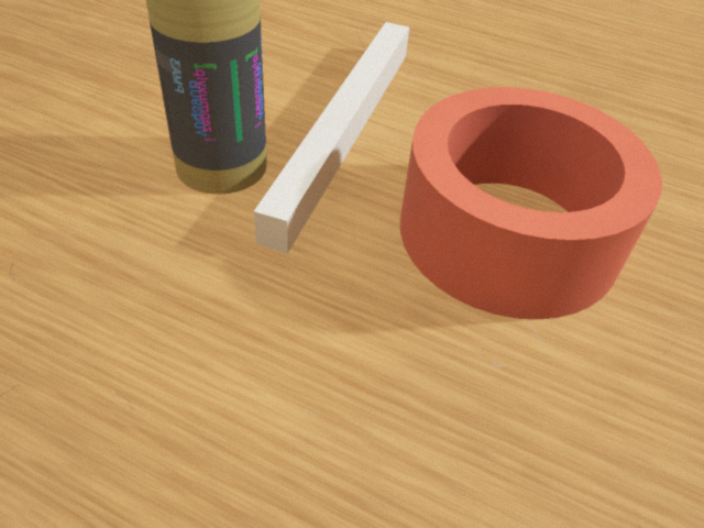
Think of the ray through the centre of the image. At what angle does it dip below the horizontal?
46 degrees
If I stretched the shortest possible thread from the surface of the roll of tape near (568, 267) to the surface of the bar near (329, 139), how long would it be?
4.0 cm
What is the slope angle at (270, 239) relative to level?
90 degrees
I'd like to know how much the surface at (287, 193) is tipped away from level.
0 degrees
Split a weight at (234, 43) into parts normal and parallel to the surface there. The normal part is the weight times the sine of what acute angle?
0 degrees
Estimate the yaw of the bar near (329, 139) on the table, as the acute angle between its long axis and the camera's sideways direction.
71 degrees
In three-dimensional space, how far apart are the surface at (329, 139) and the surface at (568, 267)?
13.5 cm
